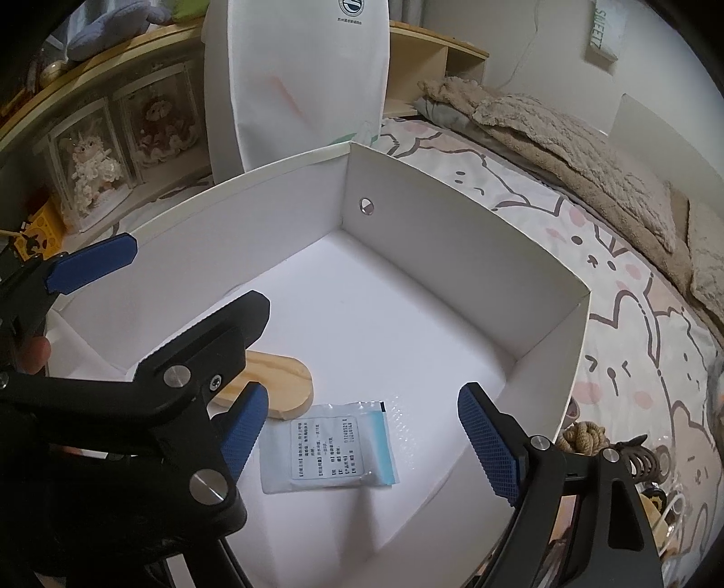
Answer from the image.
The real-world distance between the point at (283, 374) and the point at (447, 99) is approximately 32 inches.
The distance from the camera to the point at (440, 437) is 8 inches.
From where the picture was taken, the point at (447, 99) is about 24 inches away.
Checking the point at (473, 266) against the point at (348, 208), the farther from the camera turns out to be the point at (348, 208).
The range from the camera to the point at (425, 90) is 25 inches.
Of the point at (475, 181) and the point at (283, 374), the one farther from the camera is the point at (475, 181).
